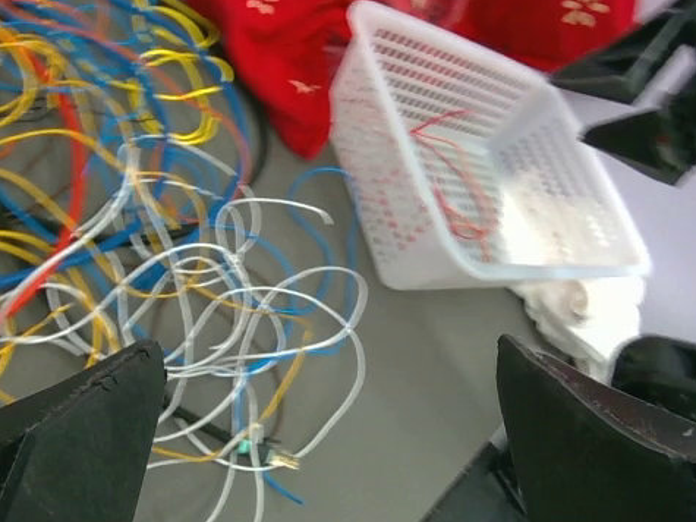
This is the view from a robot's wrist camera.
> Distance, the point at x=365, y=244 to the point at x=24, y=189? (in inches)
10.8 inches.
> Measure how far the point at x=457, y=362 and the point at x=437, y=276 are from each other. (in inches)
4.5 inches.
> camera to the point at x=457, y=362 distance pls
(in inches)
20.2 inches.
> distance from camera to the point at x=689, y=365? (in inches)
17.6 inches.
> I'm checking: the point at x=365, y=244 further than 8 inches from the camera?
Yes.
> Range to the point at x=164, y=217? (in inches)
14.9 inches.
